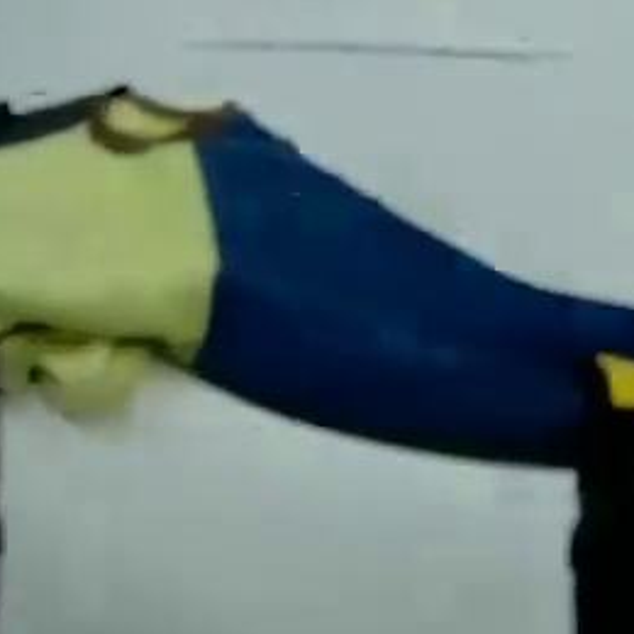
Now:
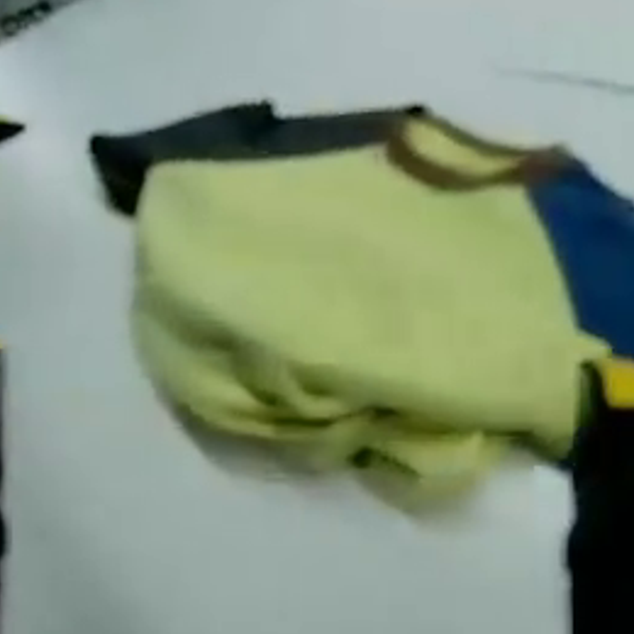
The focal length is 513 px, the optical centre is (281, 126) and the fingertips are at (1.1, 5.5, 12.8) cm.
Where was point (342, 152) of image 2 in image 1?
[54, 134]
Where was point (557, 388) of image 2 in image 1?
[186, 300]
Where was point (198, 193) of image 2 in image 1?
out of view
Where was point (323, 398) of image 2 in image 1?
out of view
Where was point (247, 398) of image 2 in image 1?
out of view
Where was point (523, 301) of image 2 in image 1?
[172, 236]
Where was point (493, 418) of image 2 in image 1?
[121, 328]
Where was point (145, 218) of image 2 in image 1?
out of view
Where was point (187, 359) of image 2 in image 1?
out of view
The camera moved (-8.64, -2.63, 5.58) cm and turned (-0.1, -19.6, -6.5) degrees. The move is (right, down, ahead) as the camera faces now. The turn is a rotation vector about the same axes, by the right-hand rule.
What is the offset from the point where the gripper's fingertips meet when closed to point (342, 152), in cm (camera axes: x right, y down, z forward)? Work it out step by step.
Same point in image 1: (54, 134)
Lens distortion: too large to triangulate
Depth by eye ~ 37.1 cm
Right of the camera = (x - centre x) * depth / focal length = (342 - 281) * 37.1 / 513 = 4.4 cm
Down from the camera = (y - centre y) * depth / focal length = (152 - 126) * 37.1 / 513 = 1.9 cm
From the fingertips = (right, down, depth) - fingertips = (4.4, 1.9, 37.1) - (1.1, 5.5, 12.8) = (3.3, -3.6, 24.3) cm
Between the fingers? no
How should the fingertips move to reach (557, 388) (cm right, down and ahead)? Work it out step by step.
Same point in image 1: (186, 300)
Lens distortion: too large to triangulate
Depth by eye ~ 16.1 cm
Right of the camera ~ 10.8 cm
Down from the camera ~ 10.3 cm
From the fingertips = (right, down, depth) - fingertips = (10.8, 10.3, 16.1) - (1.1, 5.5, 12.8) = (9.7, 4.8, 3.3) cm
Between the fingers? no
